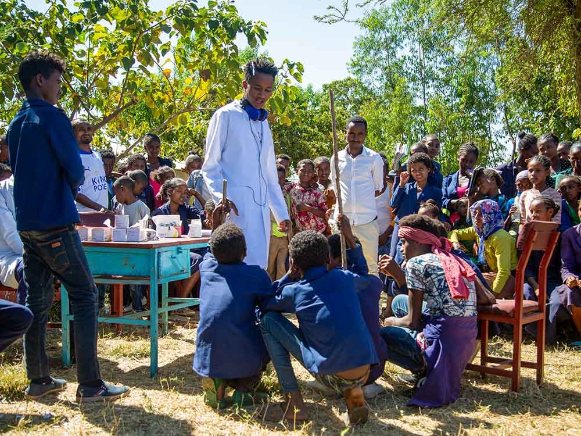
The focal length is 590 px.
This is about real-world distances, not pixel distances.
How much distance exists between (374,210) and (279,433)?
350cm

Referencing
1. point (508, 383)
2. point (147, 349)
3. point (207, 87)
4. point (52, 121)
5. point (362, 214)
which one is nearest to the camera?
point (52, 121)

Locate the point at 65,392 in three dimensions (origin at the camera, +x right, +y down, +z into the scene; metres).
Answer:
(-1.49, 1.15, 3.93)

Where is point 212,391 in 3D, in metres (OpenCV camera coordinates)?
(-0.49, 1.08, 3.70)

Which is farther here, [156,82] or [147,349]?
[156,82]

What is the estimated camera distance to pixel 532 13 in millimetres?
7121

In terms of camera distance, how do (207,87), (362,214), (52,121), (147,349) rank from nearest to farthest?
(52,121)
(147,349)
(362,214)
(207,87)

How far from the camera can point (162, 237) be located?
502 cm

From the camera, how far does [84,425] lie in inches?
132

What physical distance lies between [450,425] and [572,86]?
227 inches

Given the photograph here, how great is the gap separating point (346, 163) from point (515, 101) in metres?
13.0

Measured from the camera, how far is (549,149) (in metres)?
6.89

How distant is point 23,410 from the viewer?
3.57m

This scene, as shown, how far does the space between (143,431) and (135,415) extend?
258mm

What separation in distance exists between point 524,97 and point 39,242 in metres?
16.7

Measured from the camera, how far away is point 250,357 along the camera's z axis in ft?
12.0

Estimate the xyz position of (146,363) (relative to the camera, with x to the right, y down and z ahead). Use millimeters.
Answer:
(-1152, 1161, 4734)

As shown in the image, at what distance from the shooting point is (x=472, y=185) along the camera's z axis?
21.1 ft

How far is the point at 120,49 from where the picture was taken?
7418mm

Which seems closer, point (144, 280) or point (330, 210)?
point (144, 280)

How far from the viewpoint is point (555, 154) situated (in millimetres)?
6961

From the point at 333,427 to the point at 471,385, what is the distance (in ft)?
4.34

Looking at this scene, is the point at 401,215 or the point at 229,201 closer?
the point at 229,201
